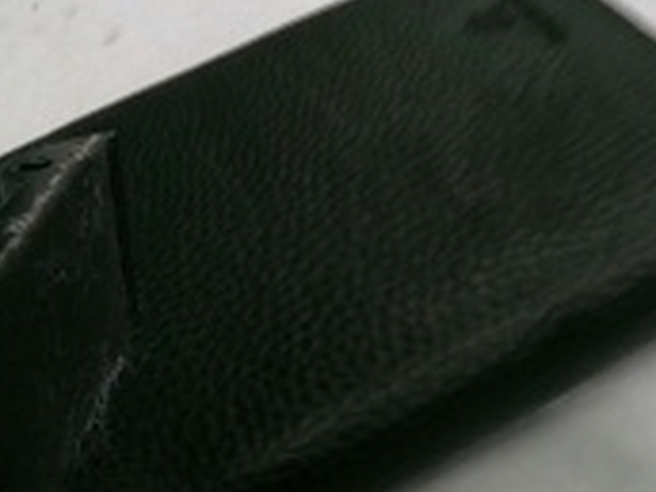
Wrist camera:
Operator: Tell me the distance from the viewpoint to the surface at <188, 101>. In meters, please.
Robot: 0.161
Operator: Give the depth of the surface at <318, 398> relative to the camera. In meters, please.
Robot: 0.118
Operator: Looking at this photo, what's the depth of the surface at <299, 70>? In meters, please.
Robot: 0.161
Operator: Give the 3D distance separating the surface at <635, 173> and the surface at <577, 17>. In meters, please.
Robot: 0.041
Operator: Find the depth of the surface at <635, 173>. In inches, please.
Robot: 5.0
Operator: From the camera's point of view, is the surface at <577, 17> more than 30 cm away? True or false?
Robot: False
